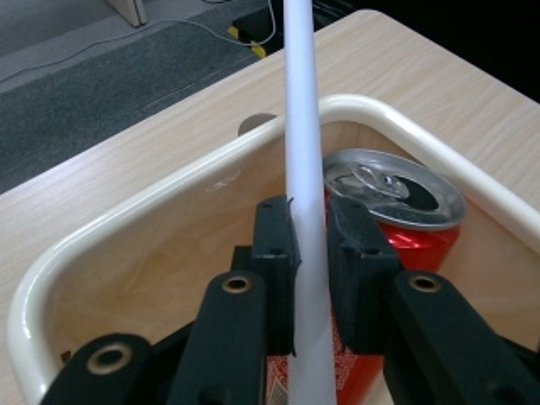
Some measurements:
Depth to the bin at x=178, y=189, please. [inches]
5.2 in
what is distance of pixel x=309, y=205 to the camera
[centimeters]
10.3 cm
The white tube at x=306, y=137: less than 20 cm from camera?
Yes
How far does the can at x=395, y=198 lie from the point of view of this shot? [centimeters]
11.0 cm
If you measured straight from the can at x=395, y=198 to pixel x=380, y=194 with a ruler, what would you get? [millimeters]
6 mm
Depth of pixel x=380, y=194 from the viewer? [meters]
0.108 m
